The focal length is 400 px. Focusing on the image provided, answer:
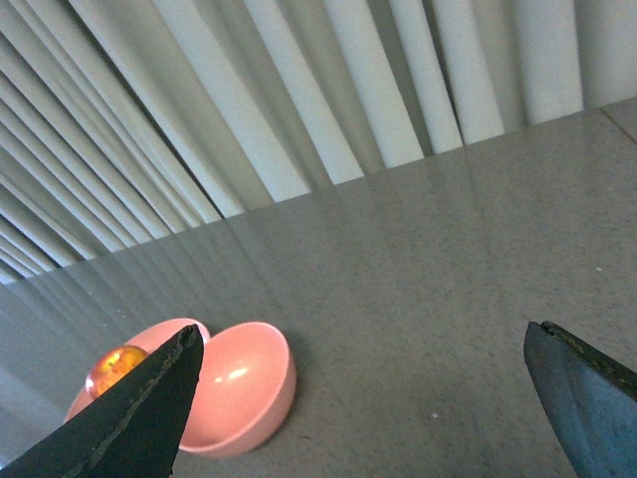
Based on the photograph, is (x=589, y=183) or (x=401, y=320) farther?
(x=589, y=183)

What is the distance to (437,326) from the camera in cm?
38.0

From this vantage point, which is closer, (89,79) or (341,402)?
(341,402)

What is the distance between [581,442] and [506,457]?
9.09 inches

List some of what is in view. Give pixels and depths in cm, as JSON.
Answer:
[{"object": "bowl", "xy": [244, 393], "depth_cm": 40.2}, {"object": "apple", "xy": [117, 367], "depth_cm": 44.6}]

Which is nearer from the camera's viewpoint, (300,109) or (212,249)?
(300,109)

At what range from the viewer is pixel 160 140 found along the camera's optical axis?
70.1cm

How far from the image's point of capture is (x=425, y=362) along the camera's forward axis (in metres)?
0.354

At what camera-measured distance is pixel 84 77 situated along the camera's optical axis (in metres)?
0.635

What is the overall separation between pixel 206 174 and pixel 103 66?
23.2 centimetres

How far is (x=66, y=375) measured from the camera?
1.929 ft

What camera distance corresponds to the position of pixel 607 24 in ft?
1.631

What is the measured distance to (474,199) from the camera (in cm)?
50.9

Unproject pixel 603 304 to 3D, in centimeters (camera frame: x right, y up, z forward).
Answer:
(23.8, -5.1, 32.9)

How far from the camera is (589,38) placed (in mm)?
521

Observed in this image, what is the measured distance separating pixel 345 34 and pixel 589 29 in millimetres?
318

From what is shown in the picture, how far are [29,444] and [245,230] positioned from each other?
16.47 inches

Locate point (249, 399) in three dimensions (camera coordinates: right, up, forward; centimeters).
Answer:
(-6.9, -15.6, 39.4)
